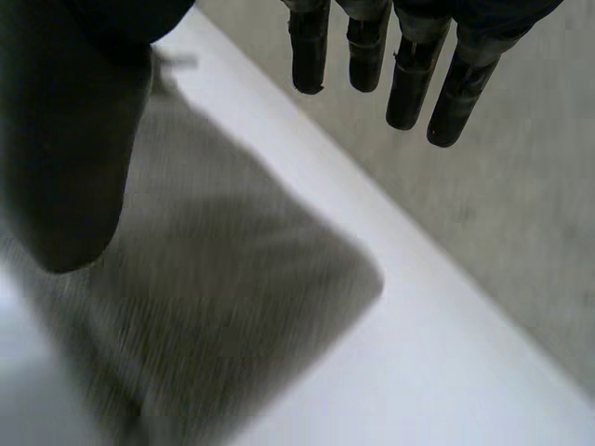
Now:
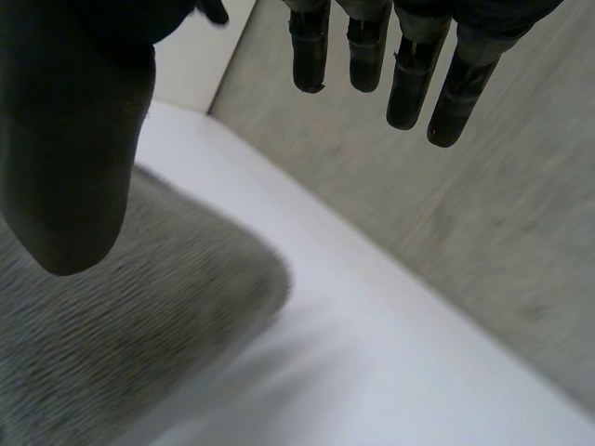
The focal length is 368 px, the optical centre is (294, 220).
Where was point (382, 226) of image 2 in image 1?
[344, 127]
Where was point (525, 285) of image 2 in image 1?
[462, 189]
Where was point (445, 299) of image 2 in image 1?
[391, 199]
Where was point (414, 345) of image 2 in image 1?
[355, 225]
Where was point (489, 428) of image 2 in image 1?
[405, 292]
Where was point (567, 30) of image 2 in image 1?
out of view
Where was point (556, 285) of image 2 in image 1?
[487, 191]
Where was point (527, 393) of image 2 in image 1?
[444, 276]
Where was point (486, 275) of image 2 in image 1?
[430, 178]
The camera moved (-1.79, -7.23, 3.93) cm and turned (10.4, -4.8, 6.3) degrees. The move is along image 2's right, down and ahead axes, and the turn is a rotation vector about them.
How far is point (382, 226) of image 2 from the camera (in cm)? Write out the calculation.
Same point in image 1: (344, 127)
Lens distortion: small
Corrected for the turn = (344, 127) rotated by (-10.4, 4.8, -6.3) degrees = (367, 188)
Parallax in y = 188 − 226 = -38 px
Pixels from centre = 188 − 220 = -32 px
Depth = (focal length × move down − pixels from centre × move ahead) / parallax = (368 × (-7.23) − (-32) × 3.93) / (-38) = (-2660.64 − (-125.76)) / (-38) = -2534.88 / (-38) = 66.7 cm
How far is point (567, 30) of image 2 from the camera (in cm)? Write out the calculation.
Same point in image 1: out of view, so can't triangulate
Estimated depth ≈ 50.0 cm
